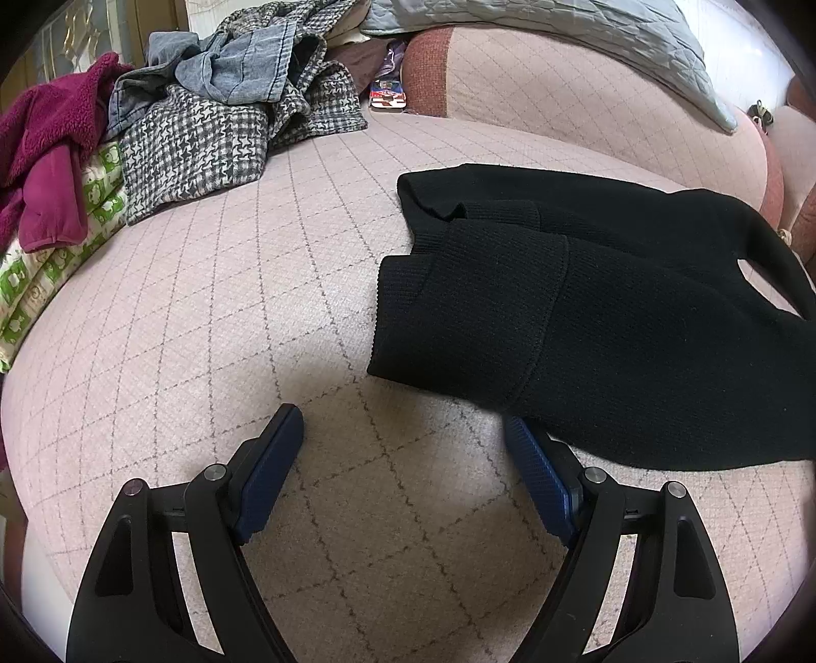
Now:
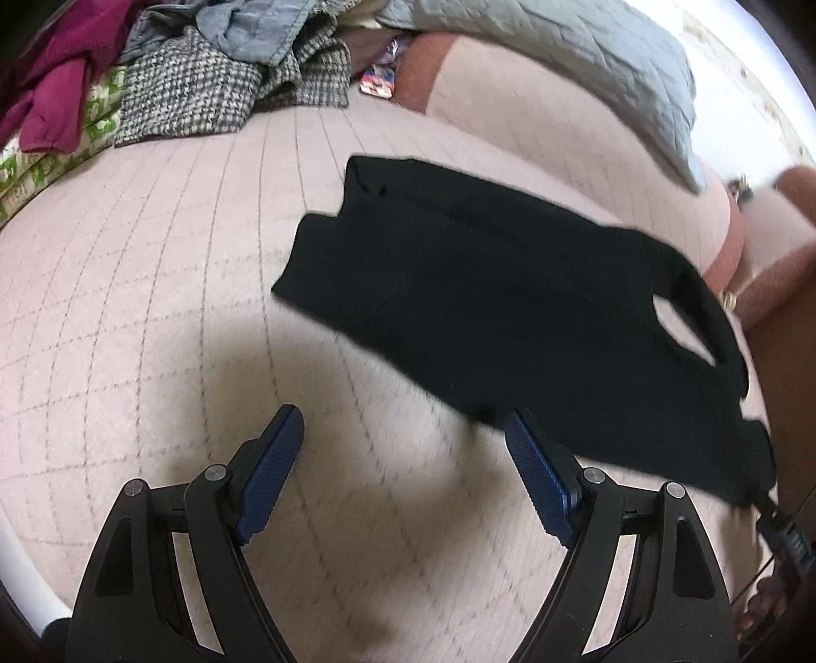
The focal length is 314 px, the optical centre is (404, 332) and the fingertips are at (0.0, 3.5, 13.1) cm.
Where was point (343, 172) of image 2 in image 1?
[396, 197]
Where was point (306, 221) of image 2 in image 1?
[387, 266]
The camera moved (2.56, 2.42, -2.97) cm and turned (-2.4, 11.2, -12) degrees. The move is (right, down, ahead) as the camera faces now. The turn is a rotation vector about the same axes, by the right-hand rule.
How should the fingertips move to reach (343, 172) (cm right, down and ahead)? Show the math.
Same point in image 1: (396, 197)
Lens distortion: too large to triangulate
Estimated depth ≈ 24.0 cm
Right of the camera ≈ -5.2 cm
Down from the camera ≈ -13.7 cm
From the fingertips = (right, down, depth) − fingertips = (-5.2, -13.7, 24.0) − (0.0, 3.5, 13.1) = (-5.2, -17.2, 10.9) cm
Would closing now pinch that exact spot? no
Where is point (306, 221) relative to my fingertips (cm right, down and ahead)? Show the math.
Same point in image 1: (387, 266)
Lens distortion: too large to triangulate
Estimated depth ≈ 17.9 cm
Right of the camera ≈ -6.0 cm
Down from the camera ≈ -6.9 cm
From the fingertips = (right, down, depth) − fingertips = (-6.0, -6.9, 17.9) − (0.0, 3.5, 13.1) = (-6.0, -10.4, 4.8) cm
Would closing now pinch that exact spot? no
